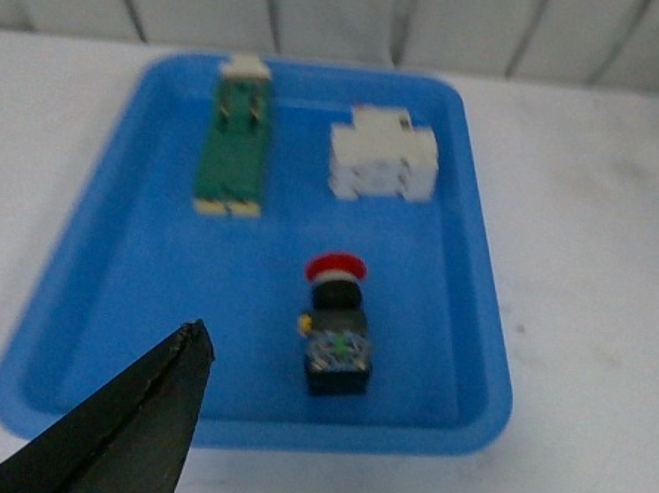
The blue tray at <108, 285>: left or right of the hand?
left
The button at <336, 329>: left or right of the hand?
left
in my own camera frame should I move up or down so I'm pointing straight at the button at <336, 329>
down
how much further does the gripper need to advance to be level with the button at <336, 329>
6.1 in
How far does the hand need to go straight ahead to be even with the blue tray at <108, 285>?
8.1 in
